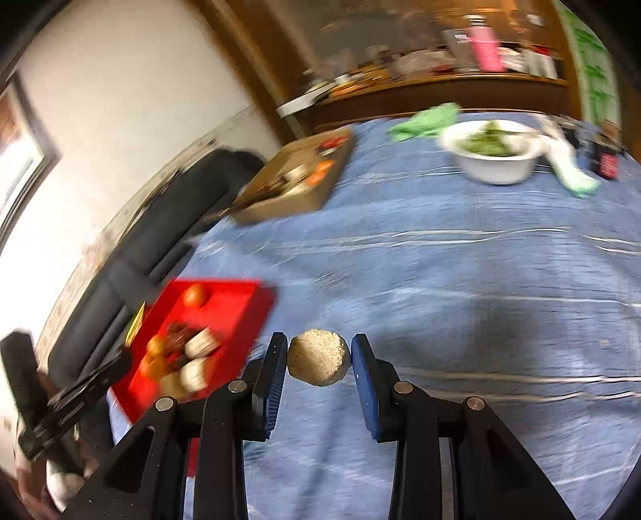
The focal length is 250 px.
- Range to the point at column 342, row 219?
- It's about 13.1 inches away.
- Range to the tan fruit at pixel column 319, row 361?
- It's about 4.4 inches away.
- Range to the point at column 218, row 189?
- It's about 46.0 inches away.
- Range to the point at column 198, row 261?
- It's about 18.0 inches away.
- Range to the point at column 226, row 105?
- It's about 49.0 inches away.
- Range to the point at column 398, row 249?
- It's about 9.8 inches away.
